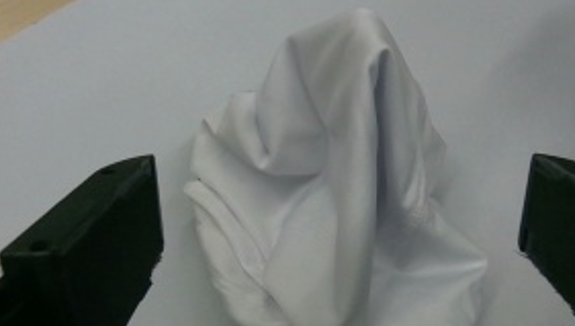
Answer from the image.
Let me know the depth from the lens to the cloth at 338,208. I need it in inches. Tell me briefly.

I'd say 6.6 inches.

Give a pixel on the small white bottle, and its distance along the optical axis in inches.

I can't find the small white bottle in this picture.

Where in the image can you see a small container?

I don't see a small container.

